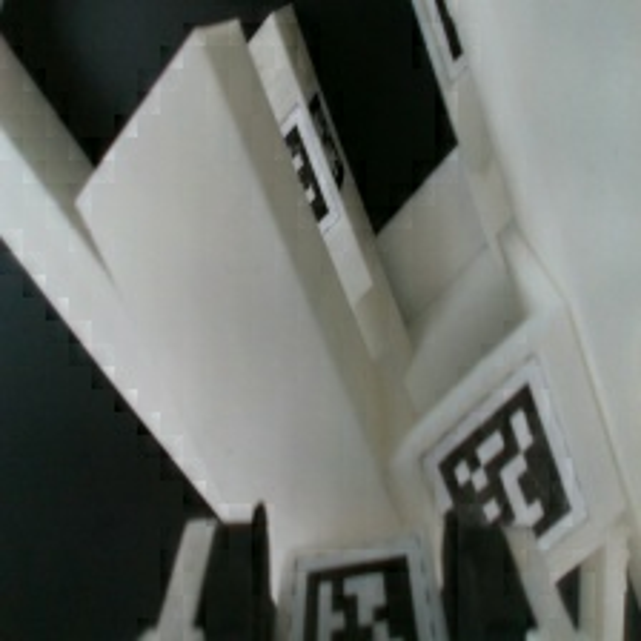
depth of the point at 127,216 8.5 cm
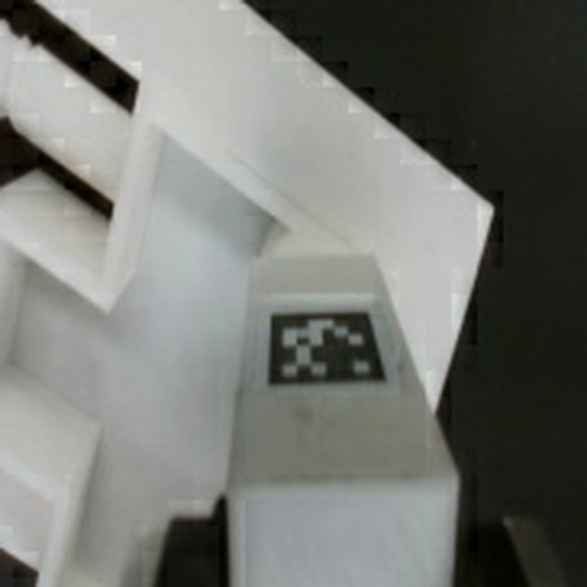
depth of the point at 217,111 12.8 cm
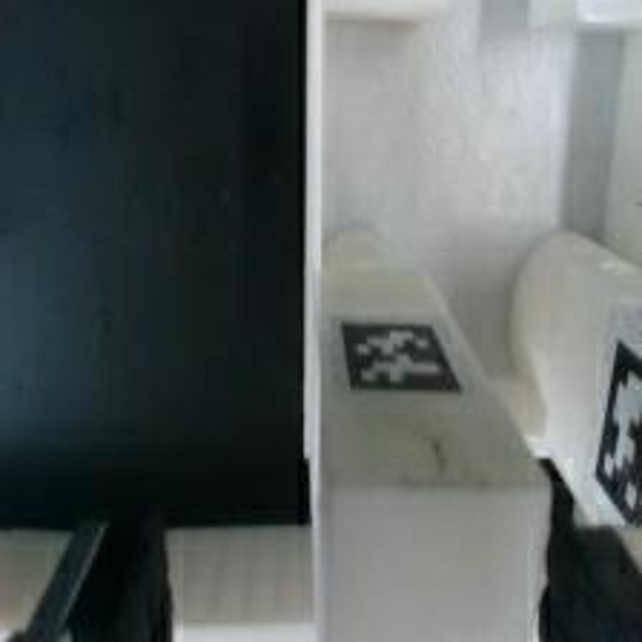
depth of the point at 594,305 12.2 cm
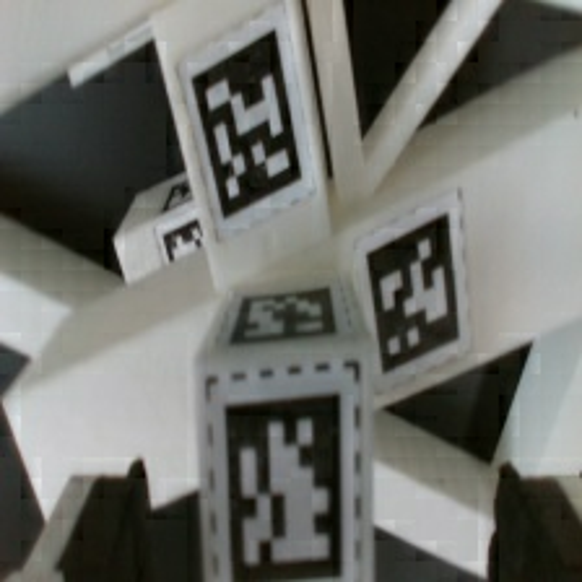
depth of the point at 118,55 16.3 cm
